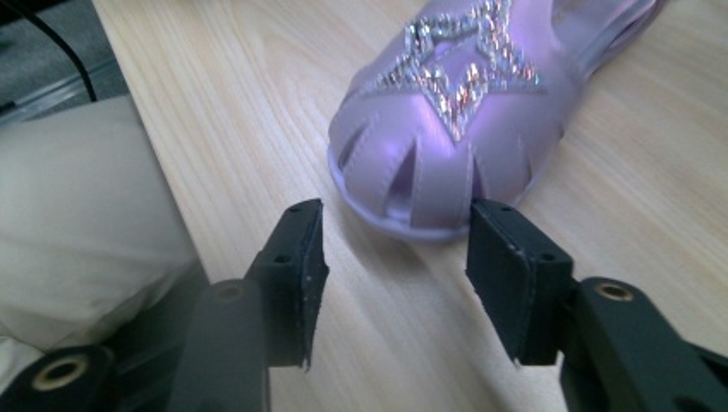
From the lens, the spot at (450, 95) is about 9.3 centimetres away.
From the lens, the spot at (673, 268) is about 11.8 centimetres away.
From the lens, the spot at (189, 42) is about 19.3 centimetres away.
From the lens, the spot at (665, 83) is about 15.2 centimetres away.
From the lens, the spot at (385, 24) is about 18.5 centimetres away.
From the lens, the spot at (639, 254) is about 12.0 centimetres away.
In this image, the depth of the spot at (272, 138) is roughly 15.7 centimetres.
